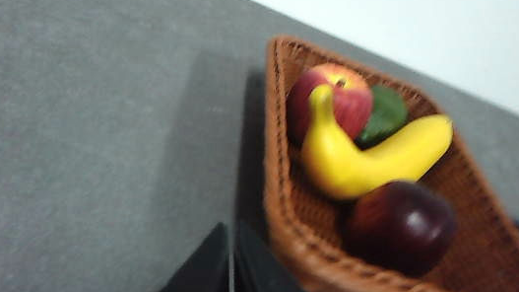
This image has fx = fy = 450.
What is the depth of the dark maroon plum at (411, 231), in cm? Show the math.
Actual size ≈ 6.7 cm
Edges: (352, 204), (448, 248)
Size in the image = √((448 − 352)² + (248 − 204)²) = 106 px
Distance from the camera = focal length × actual size ÷ size in the image = 450 × 6.7 ÷ 106 = 28.4 cm
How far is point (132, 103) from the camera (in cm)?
36.5
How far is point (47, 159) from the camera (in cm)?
28.1
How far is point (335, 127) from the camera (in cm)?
30.8
